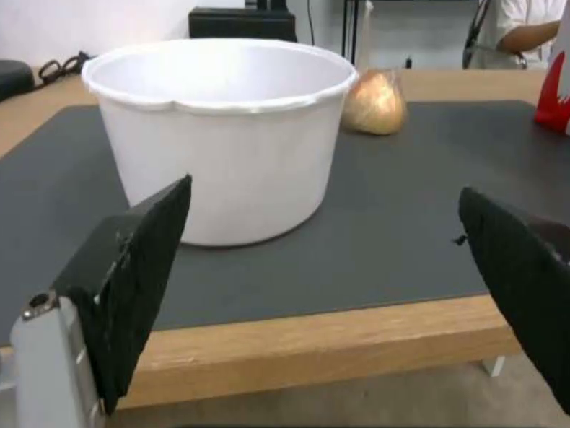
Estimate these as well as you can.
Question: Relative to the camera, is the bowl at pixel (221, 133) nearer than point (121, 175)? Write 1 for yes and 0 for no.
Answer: 1

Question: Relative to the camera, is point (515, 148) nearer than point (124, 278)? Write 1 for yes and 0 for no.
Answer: 0

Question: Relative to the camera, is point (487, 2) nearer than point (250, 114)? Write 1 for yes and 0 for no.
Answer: 0

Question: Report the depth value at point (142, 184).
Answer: ~268 millimeters.

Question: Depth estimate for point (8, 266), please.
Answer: ~259 millimeters.

